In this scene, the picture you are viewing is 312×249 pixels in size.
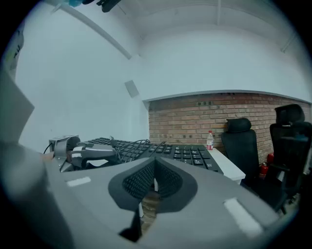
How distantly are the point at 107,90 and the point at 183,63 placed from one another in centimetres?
75.5

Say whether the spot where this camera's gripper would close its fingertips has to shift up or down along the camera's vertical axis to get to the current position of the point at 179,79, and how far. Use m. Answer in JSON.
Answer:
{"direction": "up", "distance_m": 0.448}

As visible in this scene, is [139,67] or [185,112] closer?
[185,112]

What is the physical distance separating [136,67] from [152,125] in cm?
76.1

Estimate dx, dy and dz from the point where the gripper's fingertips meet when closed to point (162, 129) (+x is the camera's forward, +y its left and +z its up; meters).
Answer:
(0.577, -0.060, -0.002)

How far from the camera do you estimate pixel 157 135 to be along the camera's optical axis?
2.282ft

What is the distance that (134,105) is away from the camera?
0.769 metres

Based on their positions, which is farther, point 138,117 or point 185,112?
point 138,117

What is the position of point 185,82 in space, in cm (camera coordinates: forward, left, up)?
(57.4, -24.9, 35.3)

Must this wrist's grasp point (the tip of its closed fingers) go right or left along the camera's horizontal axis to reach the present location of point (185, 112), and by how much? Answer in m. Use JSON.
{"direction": "right", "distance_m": 0.258}

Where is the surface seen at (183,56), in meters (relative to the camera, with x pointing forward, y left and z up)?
(0.567, -0.268, 0.672)

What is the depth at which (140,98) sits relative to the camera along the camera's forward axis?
0.731m

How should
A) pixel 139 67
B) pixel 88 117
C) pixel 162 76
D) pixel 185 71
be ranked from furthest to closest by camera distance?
pixel 139 67, pixel 162 76, pixel 185 71, pixel 88 117

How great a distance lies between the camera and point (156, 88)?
2.206 ft

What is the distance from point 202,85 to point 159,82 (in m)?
0.391

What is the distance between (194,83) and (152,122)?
52.5cm

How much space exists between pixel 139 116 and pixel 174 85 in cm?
44.9

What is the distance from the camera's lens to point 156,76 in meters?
0.675

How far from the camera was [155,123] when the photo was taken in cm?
71.2

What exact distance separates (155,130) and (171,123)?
158mm

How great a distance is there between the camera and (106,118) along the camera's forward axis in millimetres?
574

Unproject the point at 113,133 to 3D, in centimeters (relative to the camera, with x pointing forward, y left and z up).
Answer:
(63.3, 40.5, -10.2)

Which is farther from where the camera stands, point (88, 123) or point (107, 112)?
point (107, 112)

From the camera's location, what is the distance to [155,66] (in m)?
0.683

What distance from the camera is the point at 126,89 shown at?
0.743 m

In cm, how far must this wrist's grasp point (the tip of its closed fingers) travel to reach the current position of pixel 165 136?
57.2

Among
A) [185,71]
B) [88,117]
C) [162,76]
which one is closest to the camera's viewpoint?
[88,117]
